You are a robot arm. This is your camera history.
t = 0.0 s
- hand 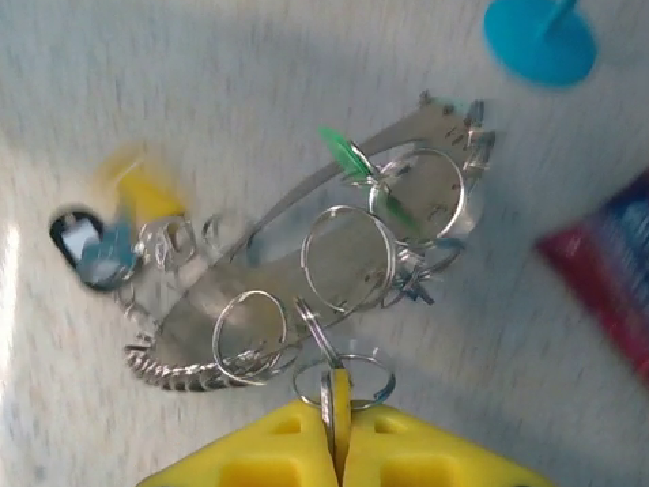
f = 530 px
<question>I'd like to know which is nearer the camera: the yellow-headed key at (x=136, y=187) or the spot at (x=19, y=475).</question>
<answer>spot at (x=19, y=475)</answer>
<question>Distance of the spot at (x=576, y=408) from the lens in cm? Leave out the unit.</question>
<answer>26.0</answer>
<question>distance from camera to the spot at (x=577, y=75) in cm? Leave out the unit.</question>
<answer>32.0</answer>
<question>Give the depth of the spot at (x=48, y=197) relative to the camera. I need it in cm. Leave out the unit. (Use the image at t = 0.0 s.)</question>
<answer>25.7</answer>
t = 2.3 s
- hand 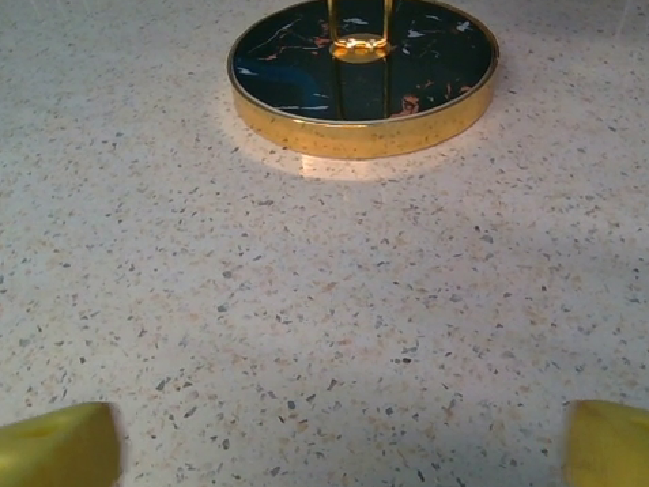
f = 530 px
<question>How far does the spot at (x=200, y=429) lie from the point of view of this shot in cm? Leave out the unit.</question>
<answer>17.8</answer>
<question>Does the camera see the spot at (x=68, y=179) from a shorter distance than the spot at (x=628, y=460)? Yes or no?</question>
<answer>No.</answer>
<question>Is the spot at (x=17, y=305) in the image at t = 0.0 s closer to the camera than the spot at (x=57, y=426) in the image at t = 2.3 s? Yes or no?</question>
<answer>No.</answer>
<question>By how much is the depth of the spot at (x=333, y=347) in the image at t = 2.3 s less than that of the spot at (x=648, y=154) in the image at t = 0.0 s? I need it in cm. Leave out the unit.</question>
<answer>11.6</answer>
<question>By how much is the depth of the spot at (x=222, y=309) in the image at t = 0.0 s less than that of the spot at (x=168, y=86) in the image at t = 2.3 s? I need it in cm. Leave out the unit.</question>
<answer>9.0</answer>
